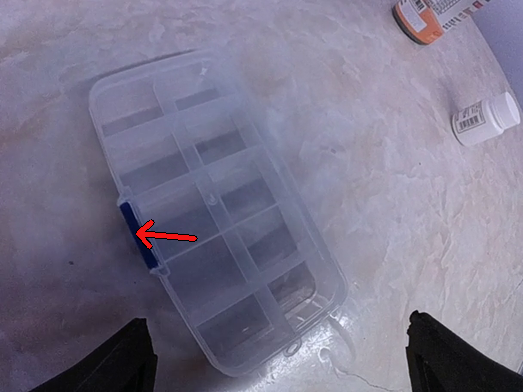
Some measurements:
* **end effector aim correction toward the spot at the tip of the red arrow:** Left by 5.0 centimetres; up by 2.8 centimetres.
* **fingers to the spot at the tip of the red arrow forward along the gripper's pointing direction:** 2.0 centimetres.
